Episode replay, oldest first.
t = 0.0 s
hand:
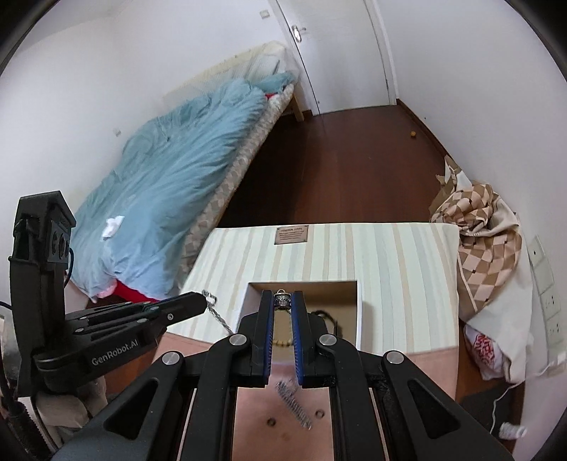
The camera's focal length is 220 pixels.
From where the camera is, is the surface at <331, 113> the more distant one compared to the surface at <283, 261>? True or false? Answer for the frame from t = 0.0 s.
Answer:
True.
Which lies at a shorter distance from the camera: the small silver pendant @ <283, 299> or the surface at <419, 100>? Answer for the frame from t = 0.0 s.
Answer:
The small silver pendant @ <283, 299>.
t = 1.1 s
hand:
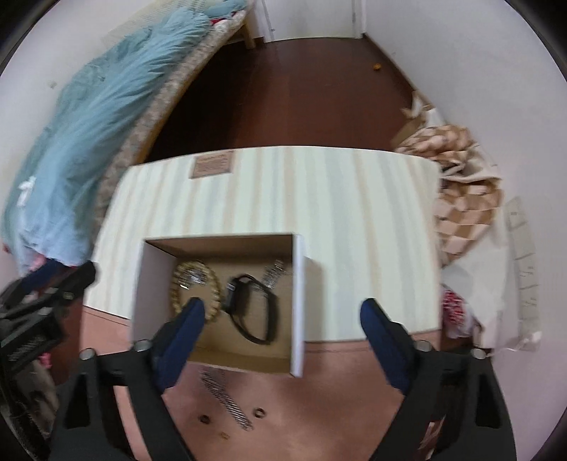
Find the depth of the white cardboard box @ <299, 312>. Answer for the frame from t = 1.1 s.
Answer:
About 163 mm.
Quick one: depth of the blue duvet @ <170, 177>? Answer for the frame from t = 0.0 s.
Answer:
About 615 mm.
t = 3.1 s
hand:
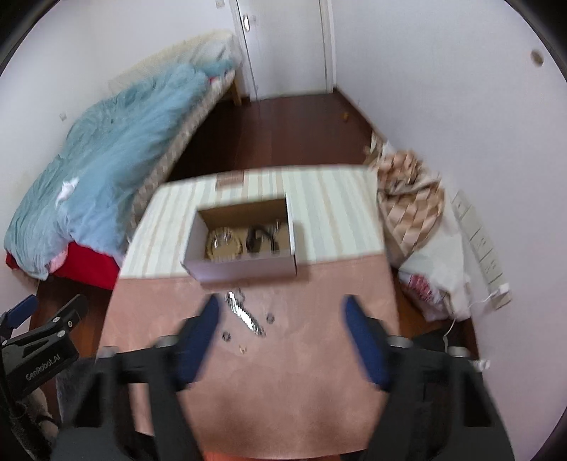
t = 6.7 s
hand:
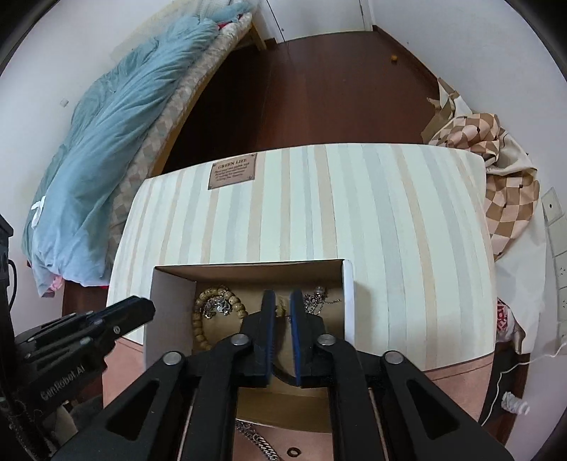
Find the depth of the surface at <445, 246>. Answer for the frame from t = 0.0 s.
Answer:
About 331 mm.
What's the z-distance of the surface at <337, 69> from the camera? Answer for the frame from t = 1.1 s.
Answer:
About 1096 mm.
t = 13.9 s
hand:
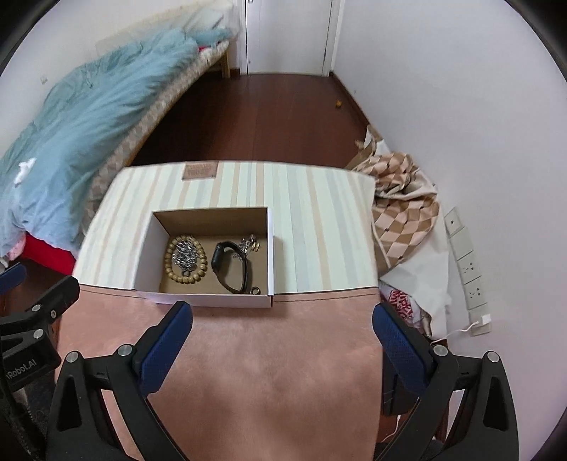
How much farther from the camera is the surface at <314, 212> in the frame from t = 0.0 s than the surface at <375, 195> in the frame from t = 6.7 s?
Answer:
933 mm.
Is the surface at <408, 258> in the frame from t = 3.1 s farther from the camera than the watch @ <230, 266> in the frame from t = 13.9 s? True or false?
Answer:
True.
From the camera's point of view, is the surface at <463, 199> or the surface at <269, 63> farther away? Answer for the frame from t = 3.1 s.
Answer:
The surface at <269, 63>.
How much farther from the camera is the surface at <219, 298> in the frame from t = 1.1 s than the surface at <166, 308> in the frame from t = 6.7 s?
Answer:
54 mm.
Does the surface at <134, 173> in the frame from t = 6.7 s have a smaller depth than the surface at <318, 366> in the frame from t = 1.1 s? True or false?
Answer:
False.
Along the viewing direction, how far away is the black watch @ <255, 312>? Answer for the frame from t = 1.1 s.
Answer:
About 235 mm.
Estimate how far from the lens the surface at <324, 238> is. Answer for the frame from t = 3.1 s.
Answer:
About 400 mm.
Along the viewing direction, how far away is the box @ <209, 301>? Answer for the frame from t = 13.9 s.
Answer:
About 257 mm.
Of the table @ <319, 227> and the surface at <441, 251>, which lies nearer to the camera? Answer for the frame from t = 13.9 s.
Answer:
The table @ <319, 227>.
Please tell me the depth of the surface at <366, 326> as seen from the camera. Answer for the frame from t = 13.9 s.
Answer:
About 282 mm.
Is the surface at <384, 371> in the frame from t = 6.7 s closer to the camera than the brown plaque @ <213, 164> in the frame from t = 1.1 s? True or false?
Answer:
True.
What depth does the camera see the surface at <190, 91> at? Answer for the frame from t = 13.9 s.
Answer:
About 1556 mm.
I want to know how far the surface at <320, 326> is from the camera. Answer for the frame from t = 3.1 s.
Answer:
About 310 mm.
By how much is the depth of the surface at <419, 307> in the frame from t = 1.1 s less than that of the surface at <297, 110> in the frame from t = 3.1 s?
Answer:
1539 mm.
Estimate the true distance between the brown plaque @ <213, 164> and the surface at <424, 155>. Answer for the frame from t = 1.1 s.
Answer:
About 554 mm.
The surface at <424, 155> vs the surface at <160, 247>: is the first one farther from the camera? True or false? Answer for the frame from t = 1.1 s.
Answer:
True.
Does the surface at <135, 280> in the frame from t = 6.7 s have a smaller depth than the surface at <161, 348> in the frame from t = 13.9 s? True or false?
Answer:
False.
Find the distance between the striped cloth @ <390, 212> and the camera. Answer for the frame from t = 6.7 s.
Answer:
About 205 mm.
